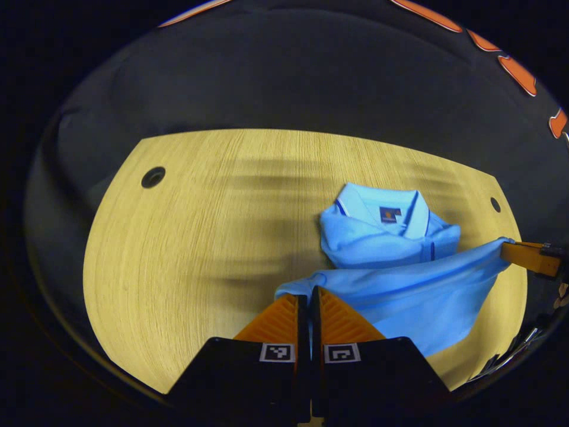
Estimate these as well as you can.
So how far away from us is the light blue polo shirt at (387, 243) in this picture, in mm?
227mm from the camera.
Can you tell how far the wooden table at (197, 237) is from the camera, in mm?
It's roughly 250mm from the lens.
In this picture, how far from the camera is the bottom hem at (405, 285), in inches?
The bottom hem at (405, 285) sits about 6.2in away.
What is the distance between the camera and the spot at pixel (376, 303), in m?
0.156m, roughly.
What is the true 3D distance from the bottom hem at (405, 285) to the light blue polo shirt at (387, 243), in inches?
That's roughly 3.2in.
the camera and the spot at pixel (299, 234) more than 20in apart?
no
